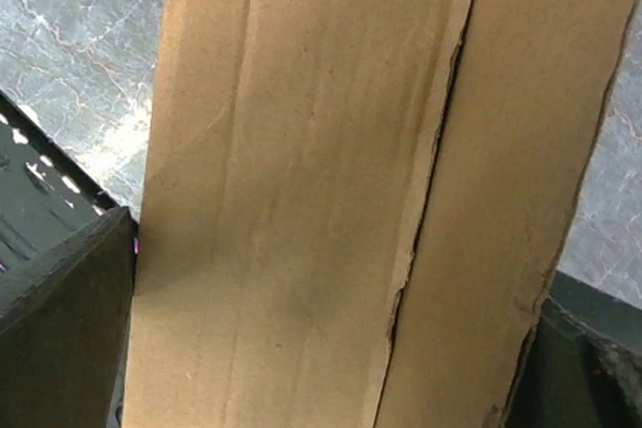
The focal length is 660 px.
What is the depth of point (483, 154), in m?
0.118
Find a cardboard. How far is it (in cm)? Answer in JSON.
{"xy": [371, 151], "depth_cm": 13.3}
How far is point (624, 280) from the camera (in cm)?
39.2
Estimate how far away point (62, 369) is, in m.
0.099
